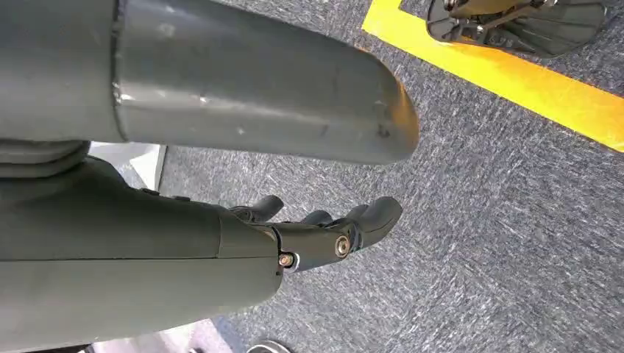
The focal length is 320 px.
Input: How far off is the surface at [477, 182] from whoever took this picture? Use a full sentence.
Output: The distance between the camera and the surface at [477, 182] comes out to 53.6 centimetres.
Input: Distance of the surface at [596, 310] from the lens? Use a full sentence.
Output: In camera coordinates, the surface at [596, 310] has a depth of 45.4 centimetres.
Input: Depth reading at the surface at [573, 301]? Use a full sentence.
Output: The surface at [573, 301] appears at a camera distance of 47.0 centimetres.
Input: What distance separates the surface at [341, 329] from the camera? Use a full sentence.
Output: Seen from the camera, the surface at [341, 329] lies at a depth of 76.5 centimetres.
Input: Between the surface at [430, 308] and the surface at [247, 47], which is nearer the lens? Use a full sentence.
Output: The surface at [247, 47] and the surface at [430, 308] differ in depth, and the closer of them is the surface at [247, 47].
